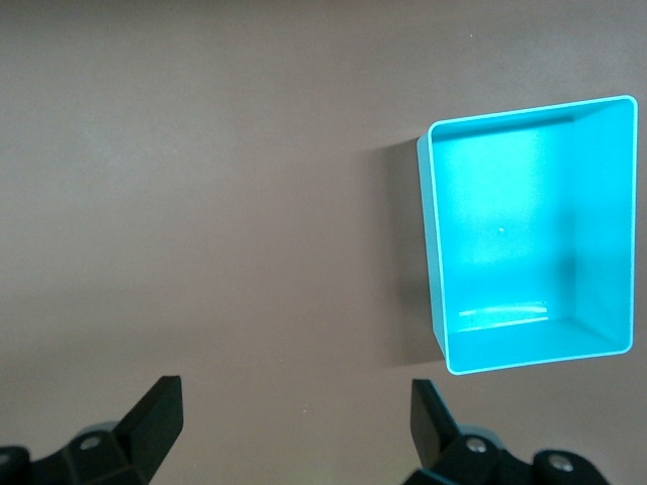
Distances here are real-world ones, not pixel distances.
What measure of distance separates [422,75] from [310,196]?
0.741ft

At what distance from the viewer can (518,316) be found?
60.3cm

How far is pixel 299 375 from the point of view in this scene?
0.619 meters

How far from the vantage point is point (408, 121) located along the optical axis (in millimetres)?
545

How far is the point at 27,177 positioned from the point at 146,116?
7.74 inches

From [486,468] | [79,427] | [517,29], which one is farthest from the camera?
[79,427]

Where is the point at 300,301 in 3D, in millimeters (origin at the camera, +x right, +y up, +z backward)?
(-39, -87, -595)

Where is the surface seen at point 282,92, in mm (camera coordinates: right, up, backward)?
(-60, 209, -536)

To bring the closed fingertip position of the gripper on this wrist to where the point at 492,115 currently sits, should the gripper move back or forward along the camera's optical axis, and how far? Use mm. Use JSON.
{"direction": "forward", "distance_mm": 281}

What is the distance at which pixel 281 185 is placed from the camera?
0.561 metres

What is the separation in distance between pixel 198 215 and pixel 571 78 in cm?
55.8

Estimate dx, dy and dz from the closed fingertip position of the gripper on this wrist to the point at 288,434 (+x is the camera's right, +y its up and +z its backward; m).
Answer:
(-0.051, -0.254, -0.476)

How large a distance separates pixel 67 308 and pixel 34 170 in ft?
0.690

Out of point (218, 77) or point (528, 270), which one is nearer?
point (218, 77)

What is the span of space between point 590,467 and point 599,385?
0.671m

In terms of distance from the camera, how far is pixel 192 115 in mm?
541

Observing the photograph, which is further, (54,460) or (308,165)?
(308,165)

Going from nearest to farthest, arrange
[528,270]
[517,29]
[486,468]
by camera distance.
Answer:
[486,468]
[517,29]
[528,270]

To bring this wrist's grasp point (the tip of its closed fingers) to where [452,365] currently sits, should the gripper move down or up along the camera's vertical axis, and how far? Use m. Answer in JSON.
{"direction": "down", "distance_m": 0.105}

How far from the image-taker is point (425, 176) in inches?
20.30

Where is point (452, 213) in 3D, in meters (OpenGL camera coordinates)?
(0.184, 0.044, -0.570)

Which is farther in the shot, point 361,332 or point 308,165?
point 361,332

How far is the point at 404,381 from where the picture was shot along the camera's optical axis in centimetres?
62.2

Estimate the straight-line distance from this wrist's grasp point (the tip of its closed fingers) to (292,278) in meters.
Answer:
0.426

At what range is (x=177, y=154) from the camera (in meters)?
0.552

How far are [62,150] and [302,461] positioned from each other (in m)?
0.608

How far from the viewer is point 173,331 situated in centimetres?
60.4
